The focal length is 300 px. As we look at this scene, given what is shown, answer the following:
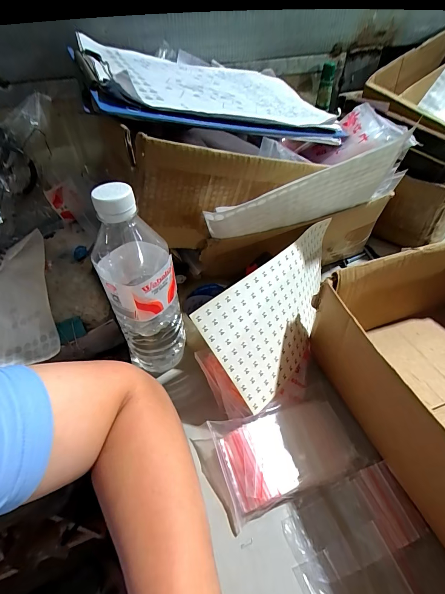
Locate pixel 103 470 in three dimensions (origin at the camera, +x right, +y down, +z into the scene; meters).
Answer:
(-0.095, 0.139, 0.244)

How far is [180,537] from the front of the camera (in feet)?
0.719

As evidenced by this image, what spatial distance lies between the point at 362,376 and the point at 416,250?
6.27 inches

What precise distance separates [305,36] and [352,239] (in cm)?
34.1

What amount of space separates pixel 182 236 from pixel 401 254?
24.4cm

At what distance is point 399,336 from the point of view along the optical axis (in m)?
0.396

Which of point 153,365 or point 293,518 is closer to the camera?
point 293,518

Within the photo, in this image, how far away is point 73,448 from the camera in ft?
0.756

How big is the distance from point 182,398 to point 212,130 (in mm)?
304

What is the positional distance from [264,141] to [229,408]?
28.4cm

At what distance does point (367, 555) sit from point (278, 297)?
9.21 inches

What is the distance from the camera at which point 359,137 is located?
0.377 m

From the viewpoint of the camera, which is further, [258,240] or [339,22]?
[339,22]

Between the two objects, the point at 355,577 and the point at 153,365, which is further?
the point at 153,365

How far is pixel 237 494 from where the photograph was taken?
278 millimetres

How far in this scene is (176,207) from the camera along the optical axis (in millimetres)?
319

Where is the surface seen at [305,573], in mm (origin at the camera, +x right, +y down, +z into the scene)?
(67, 223, 244)

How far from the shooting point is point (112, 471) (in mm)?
241

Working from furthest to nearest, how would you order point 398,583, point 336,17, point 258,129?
1. point 336,17
2. point 258,129
3. point 398,583

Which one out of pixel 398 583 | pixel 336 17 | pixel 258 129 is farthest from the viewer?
pixel 336 17

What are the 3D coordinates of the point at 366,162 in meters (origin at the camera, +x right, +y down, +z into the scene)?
(0.149, -0.139, 0.312)

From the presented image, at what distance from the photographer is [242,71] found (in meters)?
0.517

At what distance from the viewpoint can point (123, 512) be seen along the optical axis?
22.8 centimetres
